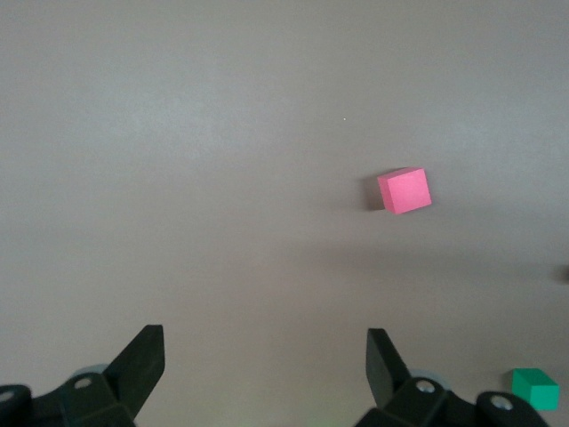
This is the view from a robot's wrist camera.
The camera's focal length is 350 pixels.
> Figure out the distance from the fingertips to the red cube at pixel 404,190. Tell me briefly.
The separation between the fingertips and the red cube at pixel 404,190 measures 43.7 centimeters.
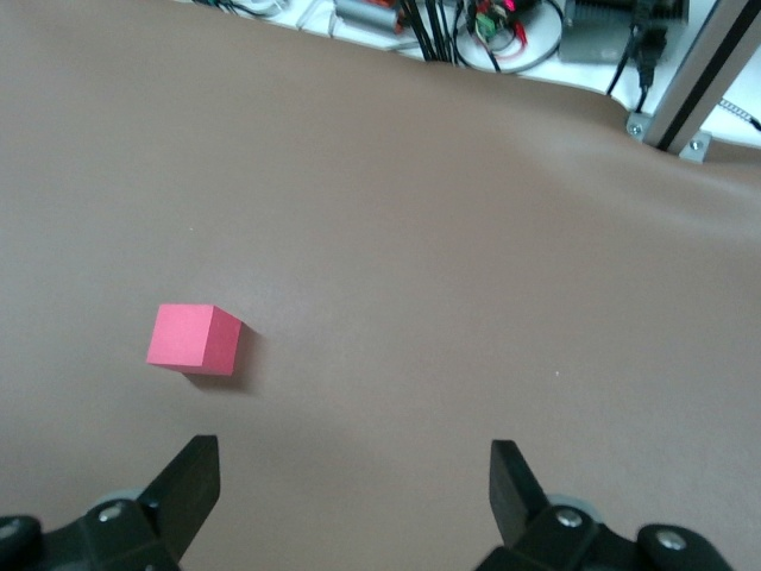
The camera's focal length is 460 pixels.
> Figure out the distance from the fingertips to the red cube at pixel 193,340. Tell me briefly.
The separation between the fingertips and the red cube at pixel 193,340 measures 31.5 centimeters.
